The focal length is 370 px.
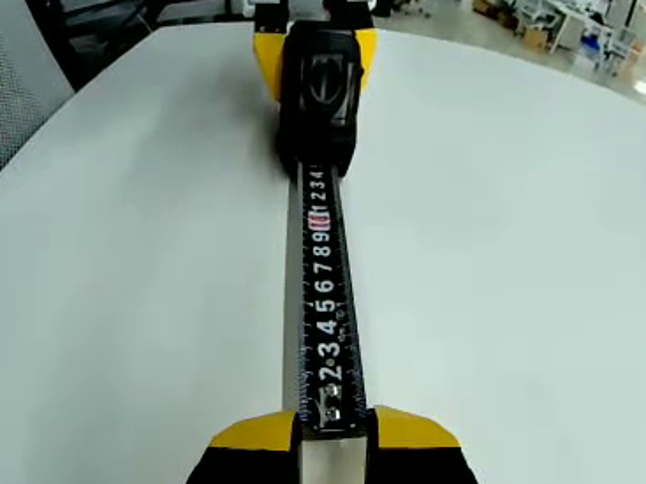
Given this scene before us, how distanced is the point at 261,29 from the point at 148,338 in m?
0.197

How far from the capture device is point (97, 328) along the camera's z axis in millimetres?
144

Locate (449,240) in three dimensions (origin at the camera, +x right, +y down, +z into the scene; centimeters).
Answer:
(7.1, -0.1, 20.0)

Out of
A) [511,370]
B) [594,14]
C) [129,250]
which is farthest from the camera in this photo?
[594,14]

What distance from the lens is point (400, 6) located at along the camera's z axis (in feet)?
10.641

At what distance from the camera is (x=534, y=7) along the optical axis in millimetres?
3194

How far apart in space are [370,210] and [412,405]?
11.2 centimetres

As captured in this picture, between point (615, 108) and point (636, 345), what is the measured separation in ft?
1.651

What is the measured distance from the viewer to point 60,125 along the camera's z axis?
0.264 m

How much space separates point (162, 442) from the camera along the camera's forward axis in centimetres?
11.6

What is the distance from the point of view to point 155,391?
0.426 ft

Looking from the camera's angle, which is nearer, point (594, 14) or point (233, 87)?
point (233, 87)

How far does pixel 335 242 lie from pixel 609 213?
24.0 centimetres

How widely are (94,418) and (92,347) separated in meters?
0.033

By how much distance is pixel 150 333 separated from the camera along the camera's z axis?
0.147 m

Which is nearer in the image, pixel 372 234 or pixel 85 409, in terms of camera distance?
pixel 85 409

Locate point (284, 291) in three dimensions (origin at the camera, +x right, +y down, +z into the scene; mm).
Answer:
(-18, 23, 170)

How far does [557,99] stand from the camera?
0.402 metres

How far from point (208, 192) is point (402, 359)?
0.141 m

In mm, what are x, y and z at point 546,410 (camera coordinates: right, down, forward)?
(100, 78, 134)

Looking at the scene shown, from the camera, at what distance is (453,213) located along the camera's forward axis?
0.216 metres

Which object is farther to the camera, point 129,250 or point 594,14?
point 594,14

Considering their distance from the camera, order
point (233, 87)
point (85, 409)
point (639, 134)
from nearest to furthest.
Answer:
point (85, 409), point (233, 87), point (639, 134)
